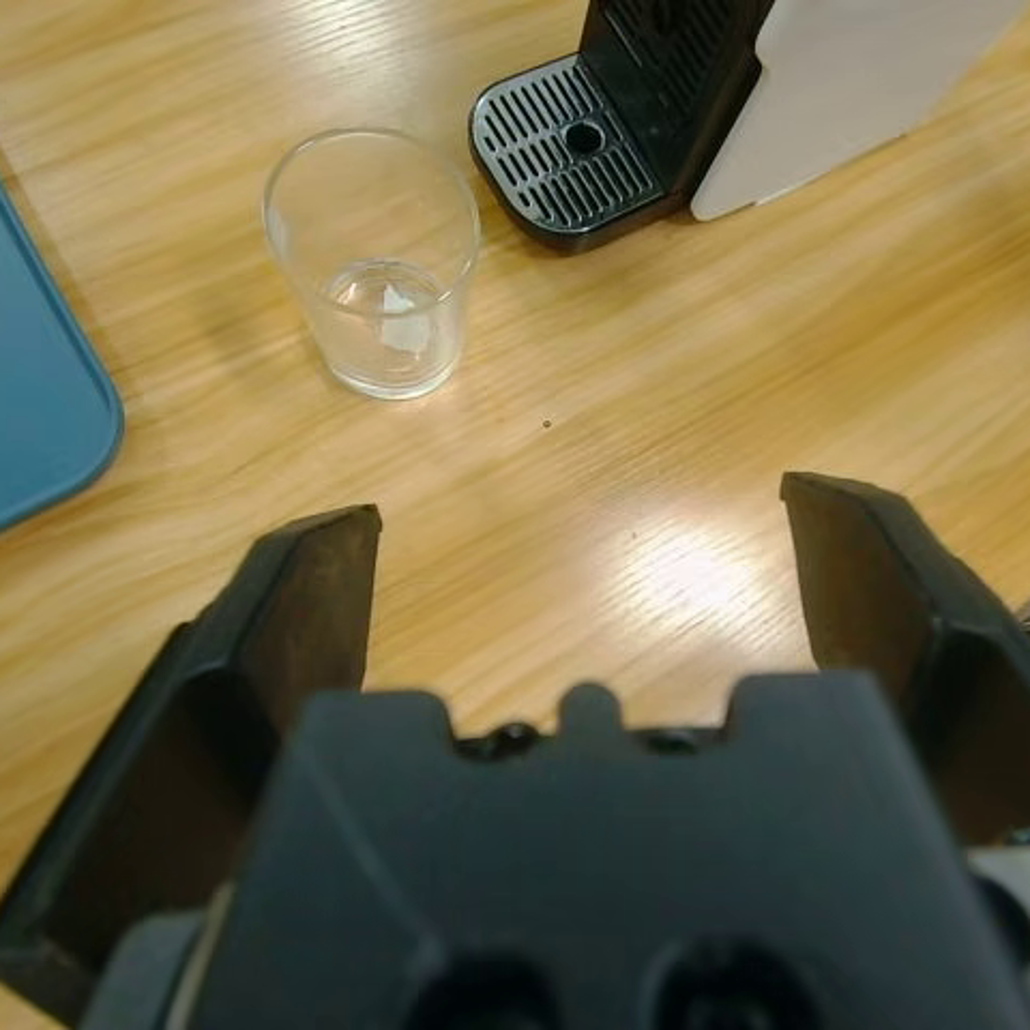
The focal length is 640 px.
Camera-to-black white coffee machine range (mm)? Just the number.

263

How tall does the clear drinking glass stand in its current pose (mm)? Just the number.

76

